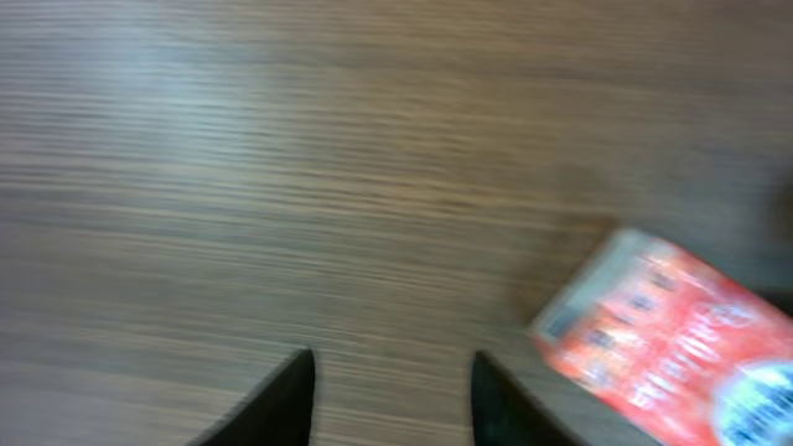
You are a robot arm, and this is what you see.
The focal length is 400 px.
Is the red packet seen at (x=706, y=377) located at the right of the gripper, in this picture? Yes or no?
yes
